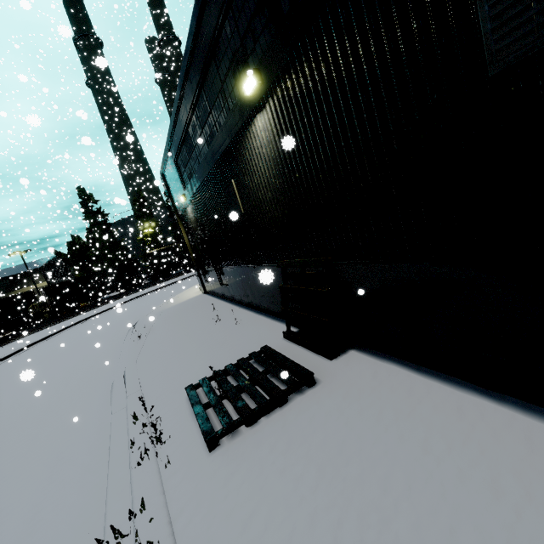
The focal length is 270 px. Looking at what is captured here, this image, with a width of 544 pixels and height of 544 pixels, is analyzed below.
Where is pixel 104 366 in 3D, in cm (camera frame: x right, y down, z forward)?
(-627, 354, 1016)

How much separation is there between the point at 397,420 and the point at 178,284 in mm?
31904

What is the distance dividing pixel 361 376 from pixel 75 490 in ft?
16.2

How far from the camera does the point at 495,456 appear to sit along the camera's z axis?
262 centimetres

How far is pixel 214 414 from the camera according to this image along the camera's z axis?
4.68m

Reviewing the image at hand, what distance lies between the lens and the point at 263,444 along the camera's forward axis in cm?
368

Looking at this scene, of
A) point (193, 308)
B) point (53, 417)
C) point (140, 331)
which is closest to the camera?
point (53, 417)

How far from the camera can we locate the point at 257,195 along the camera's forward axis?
6.95 m

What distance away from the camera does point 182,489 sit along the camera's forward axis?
11.1 ft

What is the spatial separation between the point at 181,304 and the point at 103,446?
11.4 m

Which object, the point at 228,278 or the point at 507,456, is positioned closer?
the point at 507,456

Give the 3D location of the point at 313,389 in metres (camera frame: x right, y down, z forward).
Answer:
(0.68, 1.94, 4.49)

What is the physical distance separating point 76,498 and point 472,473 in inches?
212

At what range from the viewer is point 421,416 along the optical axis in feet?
10.9

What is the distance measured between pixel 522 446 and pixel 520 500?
58cm

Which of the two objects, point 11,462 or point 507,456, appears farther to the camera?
point 11,462

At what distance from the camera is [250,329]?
8.34 m

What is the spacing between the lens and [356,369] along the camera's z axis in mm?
4656

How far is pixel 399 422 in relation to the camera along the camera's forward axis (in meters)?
3.34

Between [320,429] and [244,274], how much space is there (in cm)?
688

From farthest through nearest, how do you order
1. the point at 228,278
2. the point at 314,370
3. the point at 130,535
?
the point at 228,278
the point at 314,370
the point at 130,535

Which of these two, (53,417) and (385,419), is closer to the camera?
(385,419)

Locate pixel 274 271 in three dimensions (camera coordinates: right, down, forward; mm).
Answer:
(60, -12, 7656)
